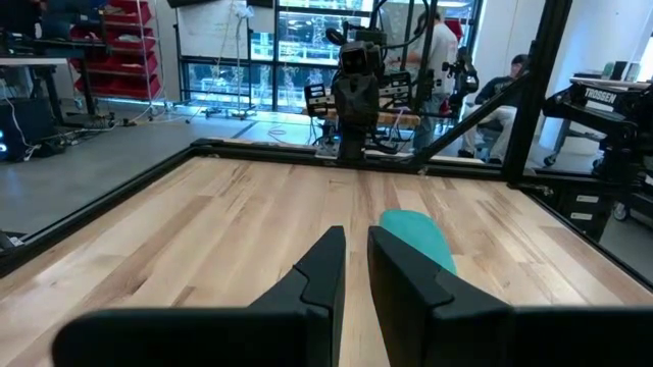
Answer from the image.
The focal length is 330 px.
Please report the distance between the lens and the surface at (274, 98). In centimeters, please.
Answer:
Roughly 441.9 cm
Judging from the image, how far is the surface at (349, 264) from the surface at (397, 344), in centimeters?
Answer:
Roughly 36.0 cm
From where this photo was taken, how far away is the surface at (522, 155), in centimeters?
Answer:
Roughly 80.8 cm
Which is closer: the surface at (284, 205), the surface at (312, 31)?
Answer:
The surface at (284, 205)
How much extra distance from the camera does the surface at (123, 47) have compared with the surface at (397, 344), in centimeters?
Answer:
Roughly 399.5 cm
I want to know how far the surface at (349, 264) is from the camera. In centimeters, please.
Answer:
Roughly 43.3 cm
